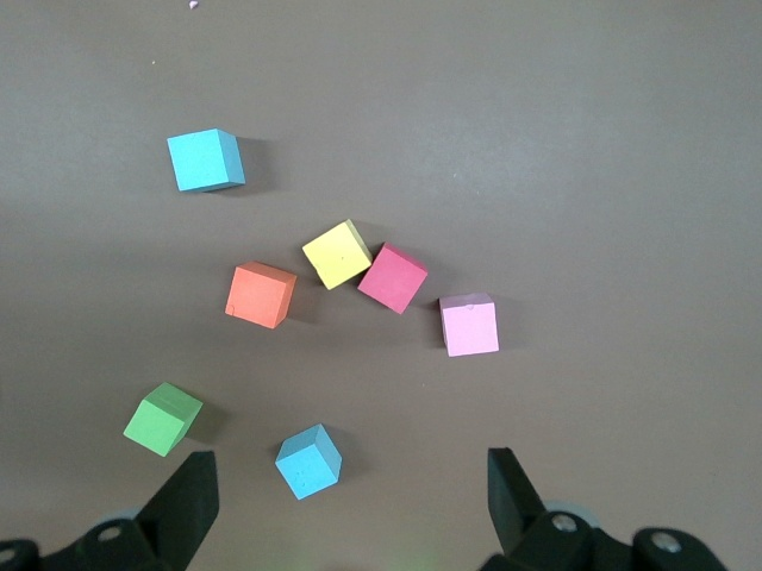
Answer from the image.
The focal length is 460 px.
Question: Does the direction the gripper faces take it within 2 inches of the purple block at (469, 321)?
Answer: no

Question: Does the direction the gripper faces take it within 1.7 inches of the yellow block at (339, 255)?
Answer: no

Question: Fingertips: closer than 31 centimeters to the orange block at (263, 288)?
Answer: no

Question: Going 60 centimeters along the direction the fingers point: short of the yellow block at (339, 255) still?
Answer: no

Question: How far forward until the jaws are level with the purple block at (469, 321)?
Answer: 36.9 centimeters

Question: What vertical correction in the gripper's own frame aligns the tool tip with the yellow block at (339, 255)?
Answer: up by 5.4 centimeters

